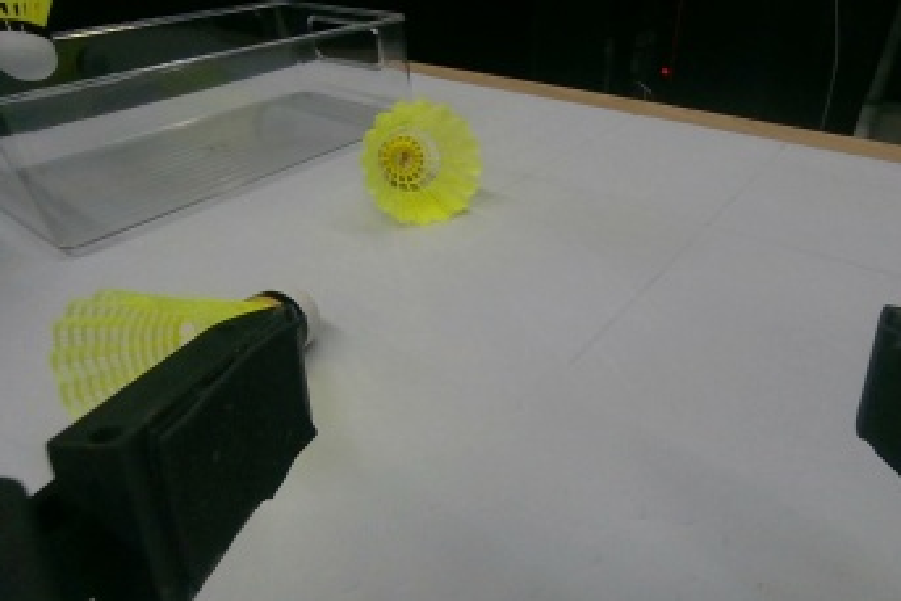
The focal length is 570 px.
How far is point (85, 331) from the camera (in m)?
0.170
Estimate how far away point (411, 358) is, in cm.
22.1
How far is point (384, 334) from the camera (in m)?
0.233
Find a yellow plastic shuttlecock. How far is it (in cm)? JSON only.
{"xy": [421, 158], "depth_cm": 31.7}
